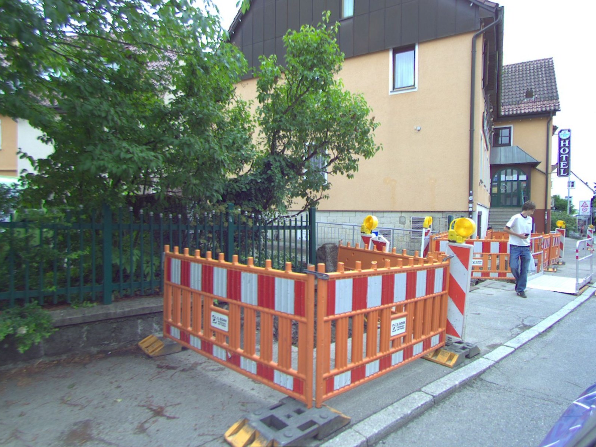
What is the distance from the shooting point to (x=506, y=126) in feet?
73.5

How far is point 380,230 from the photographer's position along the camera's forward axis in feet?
40.5

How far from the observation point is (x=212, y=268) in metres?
5.13

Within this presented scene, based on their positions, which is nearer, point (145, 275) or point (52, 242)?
point (52, 242)

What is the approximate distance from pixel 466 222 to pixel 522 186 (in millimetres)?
13905

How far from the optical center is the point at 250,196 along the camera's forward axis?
5877mm

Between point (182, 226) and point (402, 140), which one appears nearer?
point (182, 226)

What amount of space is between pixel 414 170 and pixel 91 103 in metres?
10.00

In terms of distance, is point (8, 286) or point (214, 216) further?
point (214, 216)

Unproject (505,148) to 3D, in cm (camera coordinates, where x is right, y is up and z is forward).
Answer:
(1164, 404, 2099)

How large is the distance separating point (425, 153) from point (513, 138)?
1409cm

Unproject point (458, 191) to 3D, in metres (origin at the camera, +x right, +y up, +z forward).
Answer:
(4.78, 0.92, 11.15)

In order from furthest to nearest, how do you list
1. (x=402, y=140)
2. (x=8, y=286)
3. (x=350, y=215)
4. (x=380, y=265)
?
(x=350, y=215), (x=402, y=140), (x=380, y=265), (x=8, y=286)

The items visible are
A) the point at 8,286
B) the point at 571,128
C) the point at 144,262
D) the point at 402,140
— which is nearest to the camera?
the point at 8,286

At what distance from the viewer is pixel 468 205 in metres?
11.0

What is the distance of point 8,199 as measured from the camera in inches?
175

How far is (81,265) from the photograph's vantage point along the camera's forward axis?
159 inches

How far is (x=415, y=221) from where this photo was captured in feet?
38.7

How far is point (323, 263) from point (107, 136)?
12.1 ft

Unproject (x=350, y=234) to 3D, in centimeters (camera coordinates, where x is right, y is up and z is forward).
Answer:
(179, -36, 1266)

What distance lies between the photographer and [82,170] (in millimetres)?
3408

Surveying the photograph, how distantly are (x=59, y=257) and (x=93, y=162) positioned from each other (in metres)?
1.14

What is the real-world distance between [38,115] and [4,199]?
1.43 meters
